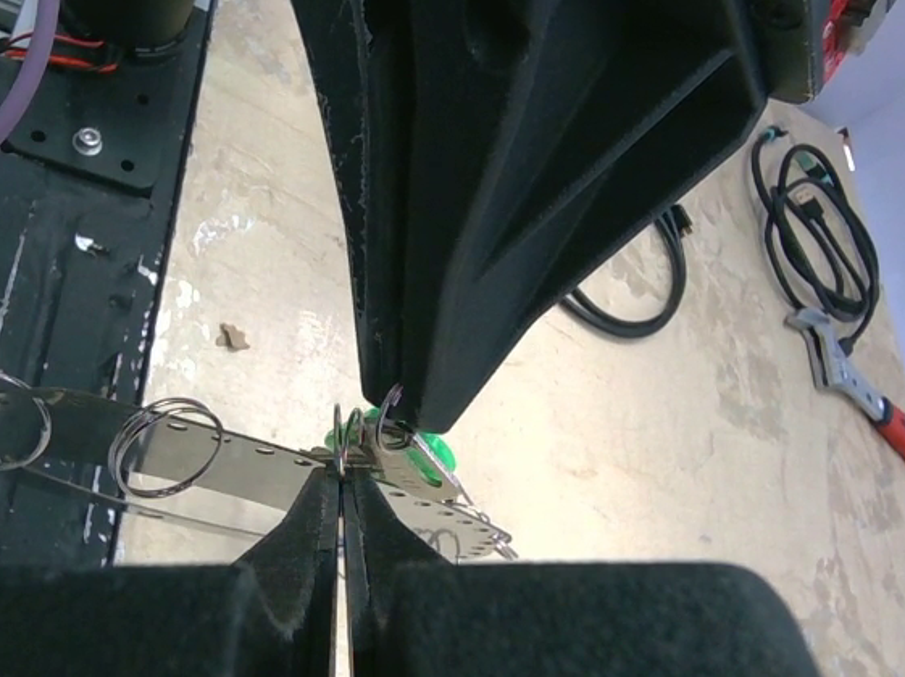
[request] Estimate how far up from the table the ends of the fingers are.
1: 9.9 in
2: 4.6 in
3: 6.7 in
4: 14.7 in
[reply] 3
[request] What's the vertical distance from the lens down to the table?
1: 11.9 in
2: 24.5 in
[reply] 1
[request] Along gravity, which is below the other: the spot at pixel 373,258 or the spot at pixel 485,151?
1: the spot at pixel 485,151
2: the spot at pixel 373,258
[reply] 2
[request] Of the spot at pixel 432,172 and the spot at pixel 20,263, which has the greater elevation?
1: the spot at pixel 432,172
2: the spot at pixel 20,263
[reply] 1
